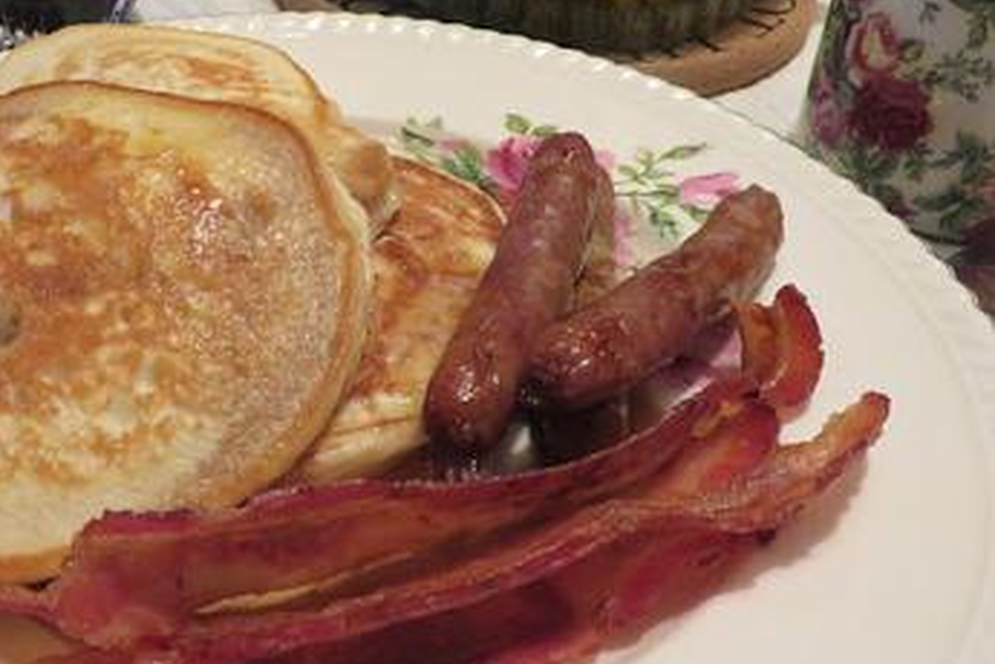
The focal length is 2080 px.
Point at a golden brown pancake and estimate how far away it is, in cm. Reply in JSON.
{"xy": [47, 327], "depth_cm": 41.0}
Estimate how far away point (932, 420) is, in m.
0.41
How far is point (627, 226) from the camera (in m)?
0.48
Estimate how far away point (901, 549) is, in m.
0.39
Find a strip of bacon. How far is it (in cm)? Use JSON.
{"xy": [315, 535], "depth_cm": 38.1}
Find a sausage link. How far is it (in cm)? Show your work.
Location: (514, 298)
Endpoints: (451, 446), (584, 140)
Apparent span = sqrt((584 - 451)^2 + (446 - 140)^2) = 334 px
Real span: about 6.8 cm
Distance from the camera = focal length * real span / apparent span = 2080 * 6.8 / 334 = 42.3 cm
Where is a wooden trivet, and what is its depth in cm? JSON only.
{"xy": [684, 67], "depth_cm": 56.2}
